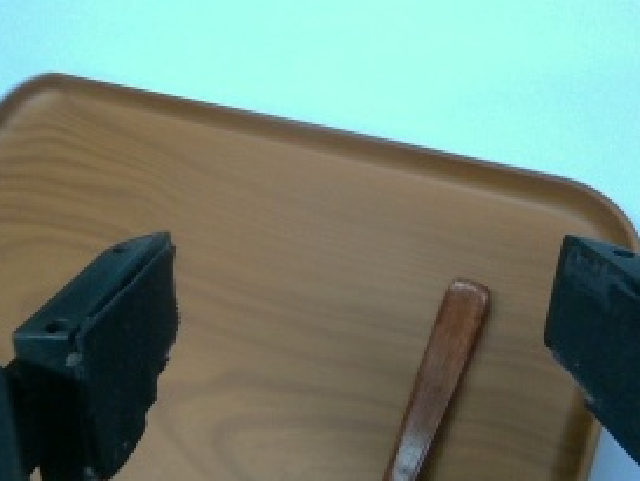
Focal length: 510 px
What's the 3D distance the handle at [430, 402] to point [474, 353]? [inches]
Roughly 1.0 inches.
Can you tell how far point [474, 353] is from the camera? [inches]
I'd say 7.4 inches.
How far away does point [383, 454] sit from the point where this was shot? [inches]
Depth: 7.0 inches.
